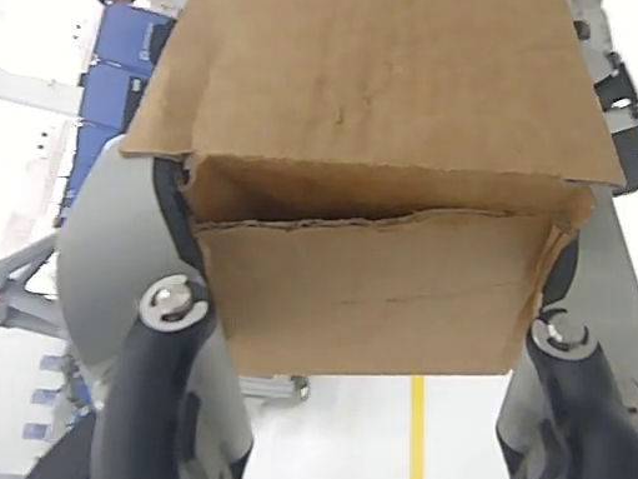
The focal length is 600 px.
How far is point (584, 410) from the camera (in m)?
0.078
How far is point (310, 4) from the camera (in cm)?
12.5
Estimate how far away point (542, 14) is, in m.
0.125
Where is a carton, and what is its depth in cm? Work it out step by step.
Position in the image: (381, 81)
Edges: (120, 150), (614, 150)
Size in the image = 614 - 120 = 494 px
True size ≈ 8.3 cm
Depth = focal length * true size / size in the image = 600 * 8.3 / 494 = 10.1 cm
